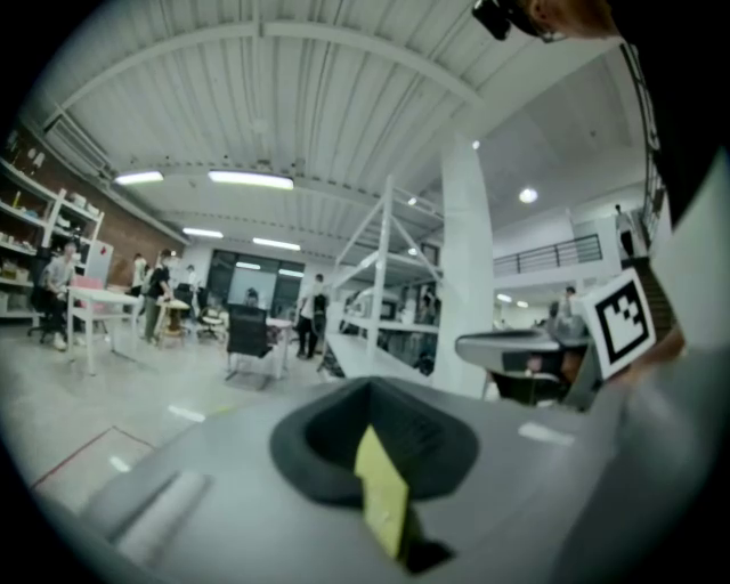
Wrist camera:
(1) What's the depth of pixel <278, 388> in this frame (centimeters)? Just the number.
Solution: 175.7
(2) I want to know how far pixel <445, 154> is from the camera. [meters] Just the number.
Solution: 1.123
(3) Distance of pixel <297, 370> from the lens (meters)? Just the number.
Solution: 2.422
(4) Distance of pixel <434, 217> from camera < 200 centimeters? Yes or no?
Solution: yes
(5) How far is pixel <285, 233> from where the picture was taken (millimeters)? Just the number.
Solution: 3859
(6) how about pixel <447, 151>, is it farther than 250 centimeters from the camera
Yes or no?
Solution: no
